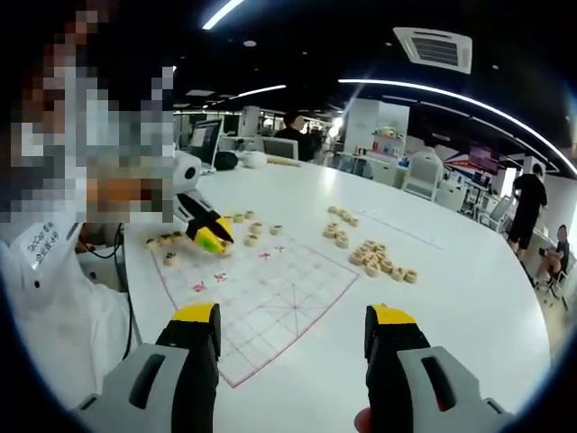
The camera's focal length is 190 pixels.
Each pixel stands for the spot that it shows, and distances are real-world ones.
Input: The spot at column 388, row 262 and the spot at column 436, row 228: distance? Tell me briefly.
Output: Best guess: 37.5 cm.
Input: What is the depth value of the spot at column 435, row 96? Answer in a sentence.
Output: It's roughly 286.2 cm from the lens.
Input: Does the spot at column 436, row 228 sit beyond the 100 cm mark from the camera? Write 1 for yes and 0 for no.
Output: 0
Input: The spot at column 388, row 262 or the spot at column 406, row 254: which one is nearer the camera? Tell me briefly.
Output: Should be the spot at column 388, row 262.
Input: Not the pixel distance, the real one: how far is the spot at column 406, row 254 from the spot at column 435, row 96? Tell me briefly.
Output: About 502.3 cm apart.
Input: Quick one: depth of the spot at column 279, row 271? Tell me briefly.
Output: Around 28.4 cm.
Input: Judging from the image, how far is the spot at column 279, row 271 from the spot at column 315, row 345? Tell me briefly.
Output: Somewhere around 13.2 cm.
Input: Who's farther from the camera here, the spot at column 151, row 237 or the spot at column 315, row 345? Tell me briefly.
Output: the spot at column 151, row 237
